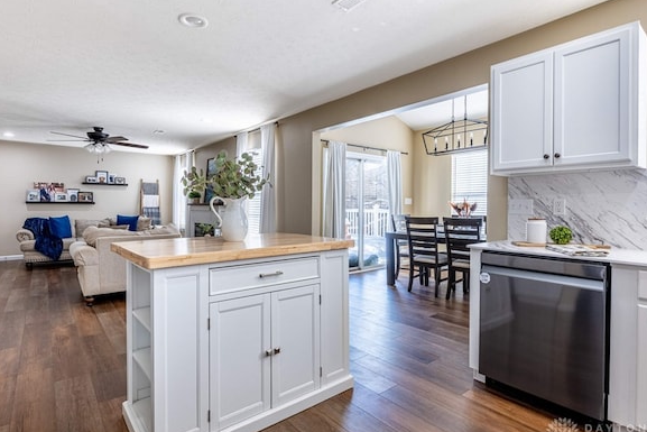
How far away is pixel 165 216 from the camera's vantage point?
29.6ft

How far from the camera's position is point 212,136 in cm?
651

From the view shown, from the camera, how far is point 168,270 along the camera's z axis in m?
1.55

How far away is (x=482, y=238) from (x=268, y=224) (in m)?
3.04

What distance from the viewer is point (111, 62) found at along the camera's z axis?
3085mm

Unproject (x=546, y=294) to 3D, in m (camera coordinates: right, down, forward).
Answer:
(1.28, 0.45, 2.05)

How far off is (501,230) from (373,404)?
1664 mm

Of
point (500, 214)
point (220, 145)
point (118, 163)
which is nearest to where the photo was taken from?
point (500, 214)

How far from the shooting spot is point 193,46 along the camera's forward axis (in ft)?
9.22

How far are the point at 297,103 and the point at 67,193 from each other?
20.7ft

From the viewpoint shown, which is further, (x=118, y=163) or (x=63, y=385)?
(x=118, y=163)

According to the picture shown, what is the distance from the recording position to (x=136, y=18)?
2.35m

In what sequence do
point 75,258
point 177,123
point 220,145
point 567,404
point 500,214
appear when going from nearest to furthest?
point 567,404, point 500,214, point 75,258, point 177,123, point 220,145

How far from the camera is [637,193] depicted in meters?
2.18

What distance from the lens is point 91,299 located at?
13.5ft

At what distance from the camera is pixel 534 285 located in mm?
2094

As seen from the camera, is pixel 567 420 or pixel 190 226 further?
pixel 190 226

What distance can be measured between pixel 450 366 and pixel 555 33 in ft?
8.32

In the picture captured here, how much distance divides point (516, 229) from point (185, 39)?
298 centimetres

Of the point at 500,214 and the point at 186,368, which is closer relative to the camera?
the point at 186,368

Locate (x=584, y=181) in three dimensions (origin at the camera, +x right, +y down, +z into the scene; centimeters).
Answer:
(175, -24, 239)

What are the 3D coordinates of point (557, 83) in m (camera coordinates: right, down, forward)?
(1.45, -0.82, 2.19)

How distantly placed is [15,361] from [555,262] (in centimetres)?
380
